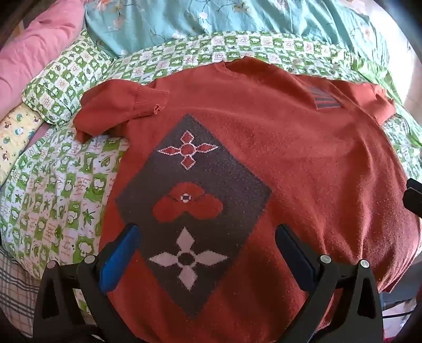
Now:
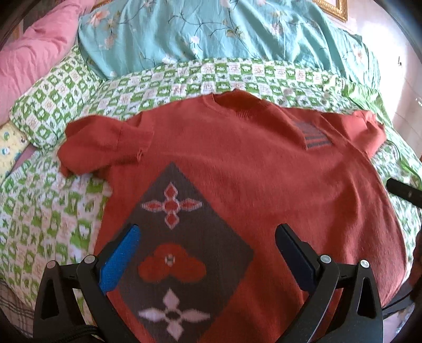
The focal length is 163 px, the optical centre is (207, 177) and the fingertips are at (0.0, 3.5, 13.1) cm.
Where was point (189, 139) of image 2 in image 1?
[204, 96]
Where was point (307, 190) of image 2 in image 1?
[320, 143]
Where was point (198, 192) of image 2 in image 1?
[214, 138]
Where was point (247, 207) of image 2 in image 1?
[261, 152]
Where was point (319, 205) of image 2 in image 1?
[332, 156]
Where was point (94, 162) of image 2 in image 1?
[110, 121]
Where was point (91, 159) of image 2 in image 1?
[108, 119]
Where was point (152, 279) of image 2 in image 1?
[167, 218]
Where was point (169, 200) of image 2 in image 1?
[185, 144]
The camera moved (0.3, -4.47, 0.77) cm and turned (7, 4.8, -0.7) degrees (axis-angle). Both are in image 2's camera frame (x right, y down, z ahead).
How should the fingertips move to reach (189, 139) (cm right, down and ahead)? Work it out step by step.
Match in image 1: (204, 96)
Lens distortion: too large to triangulate
Depth by eye: about 26.7 cm
Right of the camera = (x - centre x) * depth / focal length = (189 - 207) * 26.7 / 163 = -2.9 cm
Down from the camera = (y - centre y) * depth / focal length = (139 - 177) * 26.7 / 163 = -6.2 cm
Offset = (right, down, depth) - fingertips = (-2.9, -6.2, 26.7) - (0.0, 3.5, 13.1) = (-2.9, -9.7, 13.6) cm
Between the fingers? no
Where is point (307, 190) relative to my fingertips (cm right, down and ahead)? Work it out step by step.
Match in image 1: (320, 143)
Lens distortion: too large to triangulate
Depth by eye: about 20.5 cm
Right of the camera: about 14.6 cm
Down from the camera: about 2.0 cm
Offset = (right, down, depth) - fingertips = (14.6, 2.0, 20.5) - (0.0, 3.5, 13.1) = (14.6, -1.5, 7.4) cm
Between the fingers? no
